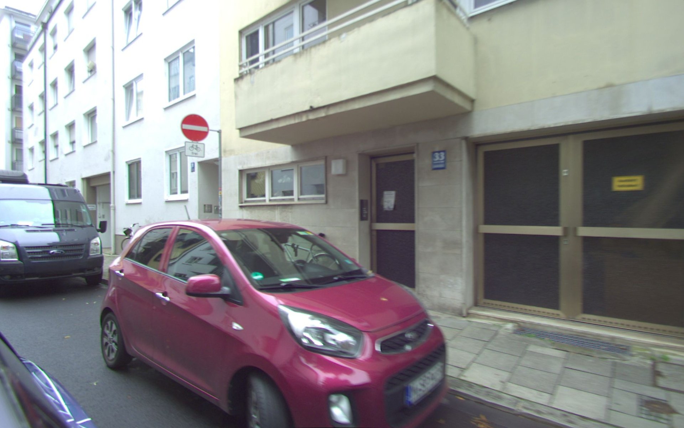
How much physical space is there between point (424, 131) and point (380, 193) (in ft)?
4.11

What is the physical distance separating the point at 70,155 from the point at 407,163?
18.7 metres

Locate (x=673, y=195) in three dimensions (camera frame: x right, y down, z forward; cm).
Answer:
(343, -17, 362)

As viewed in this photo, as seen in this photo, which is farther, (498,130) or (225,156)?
(225,156)

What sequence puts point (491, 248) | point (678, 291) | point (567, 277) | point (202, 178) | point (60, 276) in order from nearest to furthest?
point (678, 291) → point (567, 277) → point (491, 248) → point (60, 276) → point (202, 178)

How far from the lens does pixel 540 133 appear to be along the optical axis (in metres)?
4.32

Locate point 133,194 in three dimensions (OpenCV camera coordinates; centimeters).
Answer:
(-724, -65, 1263)

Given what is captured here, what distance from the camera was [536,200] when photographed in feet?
14.4

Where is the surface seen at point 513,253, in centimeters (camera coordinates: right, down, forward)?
(225, 50, 454)

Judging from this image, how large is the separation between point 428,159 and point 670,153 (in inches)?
99.4

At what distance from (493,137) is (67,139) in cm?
2117

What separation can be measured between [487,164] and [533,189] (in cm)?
65

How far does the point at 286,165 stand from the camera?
7.00m

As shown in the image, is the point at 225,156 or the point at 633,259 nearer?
the point at 633,259

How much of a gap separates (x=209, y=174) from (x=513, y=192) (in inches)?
309

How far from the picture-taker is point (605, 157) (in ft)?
12.9

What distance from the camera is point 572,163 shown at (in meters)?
4.13

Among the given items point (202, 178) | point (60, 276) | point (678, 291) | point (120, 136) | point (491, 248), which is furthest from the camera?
point (120, 136)

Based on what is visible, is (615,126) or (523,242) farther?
(523,242)

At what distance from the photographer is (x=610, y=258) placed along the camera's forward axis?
12.9 ft

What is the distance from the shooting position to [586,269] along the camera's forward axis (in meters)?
4.03

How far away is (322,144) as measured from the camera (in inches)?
247

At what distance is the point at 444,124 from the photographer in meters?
4.86
